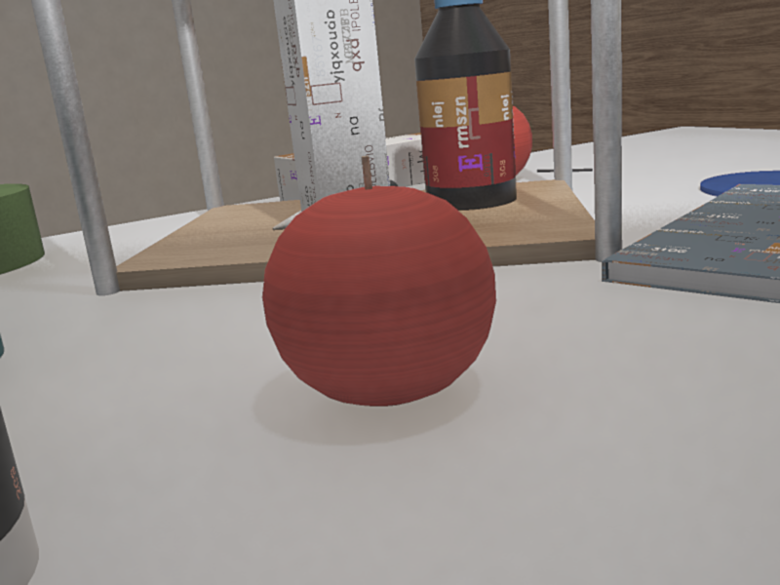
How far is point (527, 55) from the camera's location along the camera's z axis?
4169 millimetres

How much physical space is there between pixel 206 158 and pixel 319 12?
0.217m

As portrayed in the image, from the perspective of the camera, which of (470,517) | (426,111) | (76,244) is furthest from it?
(76,244)

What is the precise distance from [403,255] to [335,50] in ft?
0.736

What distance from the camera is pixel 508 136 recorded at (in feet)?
1.566

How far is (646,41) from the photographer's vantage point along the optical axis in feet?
11.872

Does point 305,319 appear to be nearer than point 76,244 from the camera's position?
Yes

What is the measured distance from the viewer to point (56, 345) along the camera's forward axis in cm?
33.5

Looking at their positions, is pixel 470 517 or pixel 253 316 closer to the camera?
pixel 470 517

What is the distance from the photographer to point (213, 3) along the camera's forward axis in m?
3.819

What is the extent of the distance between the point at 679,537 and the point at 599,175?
23.1 cm

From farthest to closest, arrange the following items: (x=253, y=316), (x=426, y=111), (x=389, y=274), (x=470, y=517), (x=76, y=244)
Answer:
(x=76, y=244) → (x=426, y=111) → (x=253, y=316) → (x=389, y=274) → (x=470, y=517)

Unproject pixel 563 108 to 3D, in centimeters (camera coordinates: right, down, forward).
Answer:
(12.4, -13.2, 53.7)

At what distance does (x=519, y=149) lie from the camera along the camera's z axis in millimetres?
597

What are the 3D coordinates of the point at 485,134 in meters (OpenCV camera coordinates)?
(0.059, -0.099, 0.466)

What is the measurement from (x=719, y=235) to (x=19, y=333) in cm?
33.9

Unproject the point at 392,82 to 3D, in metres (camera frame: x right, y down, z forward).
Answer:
(0.015, -1.305, 4.653)

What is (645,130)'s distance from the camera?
374.5 cm

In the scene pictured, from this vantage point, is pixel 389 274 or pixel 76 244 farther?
pixel 76 244

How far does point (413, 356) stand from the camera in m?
0.212

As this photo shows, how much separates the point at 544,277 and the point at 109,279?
0.759 feet

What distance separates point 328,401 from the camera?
0.251 meters

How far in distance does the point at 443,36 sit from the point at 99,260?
24.1 centimetres
